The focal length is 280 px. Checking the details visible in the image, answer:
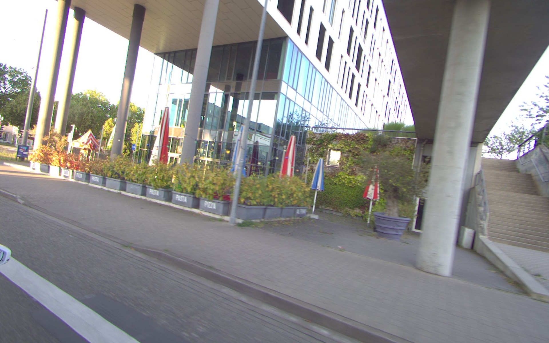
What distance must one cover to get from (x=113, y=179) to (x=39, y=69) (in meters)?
18.6

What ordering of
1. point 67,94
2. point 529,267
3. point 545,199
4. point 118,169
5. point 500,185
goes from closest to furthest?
point 529,267 → point 118,169 → point 545,199 → point 500,185 → point 67,94

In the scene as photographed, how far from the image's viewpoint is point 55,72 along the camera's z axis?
1702 cm

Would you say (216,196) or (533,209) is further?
(533,209)

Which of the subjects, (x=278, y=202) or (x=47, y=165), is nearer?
(x=278, y=202)

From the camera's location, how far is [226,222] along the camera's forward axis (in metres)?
8.09

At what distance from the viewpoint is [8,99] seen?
5896cm

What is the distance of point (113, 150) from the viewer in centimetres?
1726

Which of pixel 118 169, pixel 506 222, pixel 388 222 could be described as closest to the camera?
pixel 388 222

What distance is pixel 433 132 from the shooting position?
16416 mm

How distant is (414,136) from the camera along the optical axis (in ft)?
69.5

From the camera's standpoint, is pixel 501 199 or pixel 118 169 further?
pixel 501 199

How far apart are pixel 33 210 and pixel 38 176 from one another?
31.2 ft

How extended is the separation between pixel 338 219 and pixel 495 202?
8271 millimetres

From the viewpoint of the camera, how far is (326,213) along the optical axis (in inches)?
812

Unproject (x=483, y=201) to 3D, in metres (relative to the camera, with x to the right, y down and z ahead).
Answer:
(9.86, 1.04, 13.36)

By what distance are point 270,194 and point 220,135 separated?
12321 millimetres

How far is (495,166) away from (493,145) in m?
19.5

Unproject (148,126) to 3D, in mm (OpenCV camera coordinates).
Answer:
(-11038, -4410, 24499)

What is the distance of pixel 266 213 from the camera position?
359 inches

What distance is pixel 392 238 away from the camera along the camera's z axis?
386 inches

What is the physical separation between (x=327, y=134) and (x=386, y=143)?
4.40 meters

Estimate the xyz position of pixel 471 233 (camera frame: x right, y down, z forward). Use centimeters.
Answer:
(854, 228, 1231)
